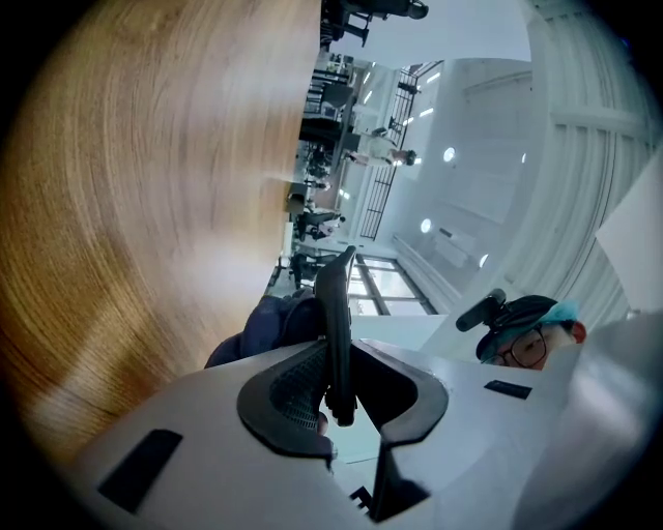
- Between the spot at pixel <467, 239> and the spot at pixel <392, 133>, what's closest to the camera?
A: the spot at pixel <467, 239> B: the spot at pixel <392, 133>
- A
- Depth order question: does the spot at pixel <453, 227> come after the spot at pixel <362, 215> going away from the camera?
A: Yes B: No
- B
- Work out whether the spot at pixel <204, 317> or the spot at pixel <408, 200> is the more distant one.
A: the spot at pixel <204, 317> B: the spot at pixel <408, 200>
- B
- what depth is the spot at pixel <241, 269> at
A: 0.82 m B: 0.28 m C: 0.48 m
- B
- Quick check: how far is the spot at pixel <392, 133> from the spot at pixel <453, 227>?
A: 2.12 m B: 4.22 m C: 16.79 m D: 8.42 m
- B
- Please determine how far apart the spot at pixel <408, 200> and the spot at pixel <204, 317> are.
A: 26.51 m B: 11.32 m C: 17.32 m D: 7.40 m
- D
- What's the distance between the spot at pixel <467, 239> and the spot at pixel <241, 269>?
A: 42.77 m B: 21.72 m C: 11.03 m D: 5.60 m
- D
